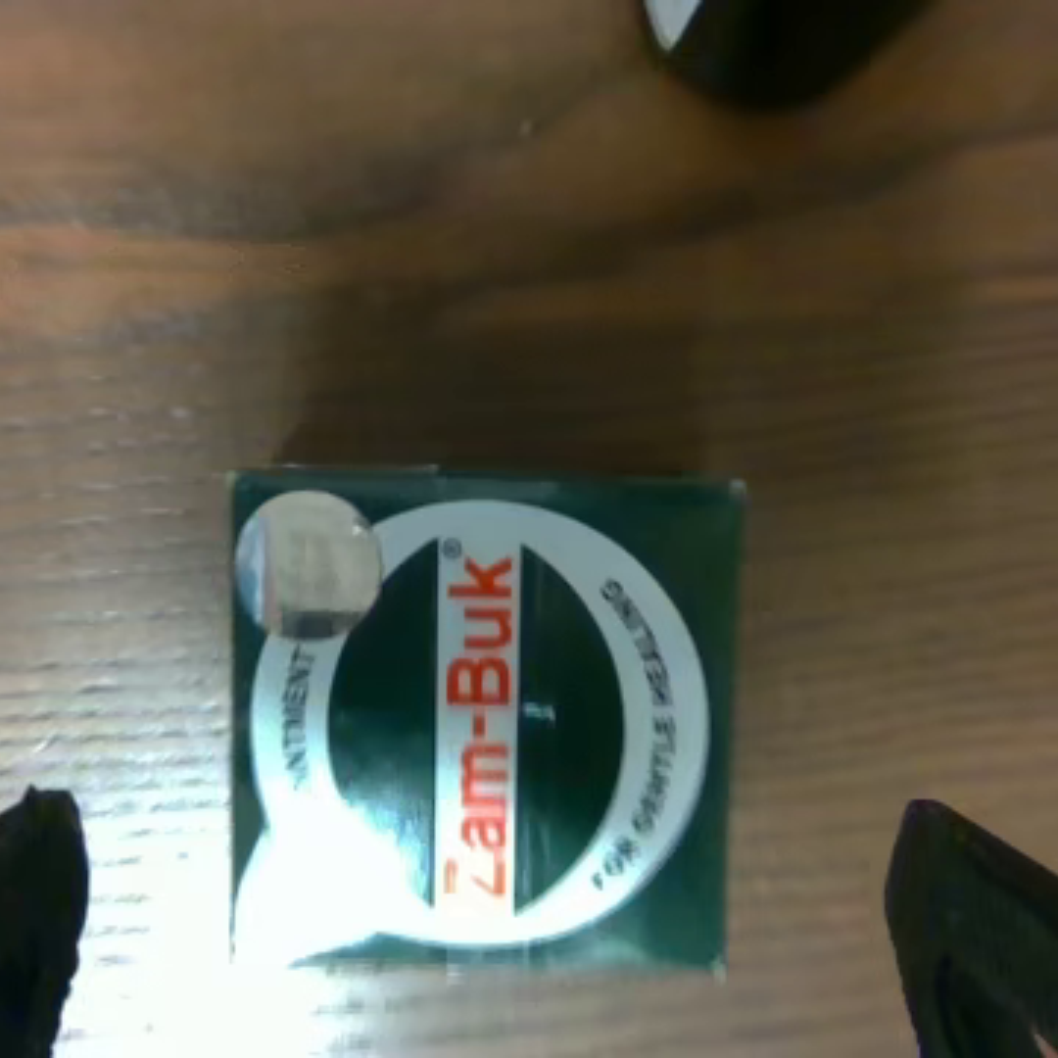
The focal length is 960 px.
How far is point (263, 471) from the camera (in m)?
0.116
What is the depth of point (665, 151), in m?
0.135
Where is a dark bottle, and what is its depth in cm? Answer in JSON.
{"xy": [765, 54], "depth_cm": 13.3}
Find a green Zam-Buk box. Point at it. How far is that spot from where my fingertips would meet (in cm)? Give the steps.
Where the fingertips would meet: at (483, 875), depth ≈ 9.5 cm
Green Zam-Buk box: at (483, 618), depth ≈ 11.4 cm
Forward = object depth - fingertip depth = 11.4 - 9.5 = 1.9 cm
Right of the fingertips ≈ 0.0 cm
Down from the fingertips ≈ -2.4 cm
Straight-line distance = sqrt(forward^2 + right^2 + down^2) = sqrt(1.9^2 + 0.0^2 + (-2.4)^2) = 3.1 cm
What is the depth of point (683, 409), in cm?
13.9
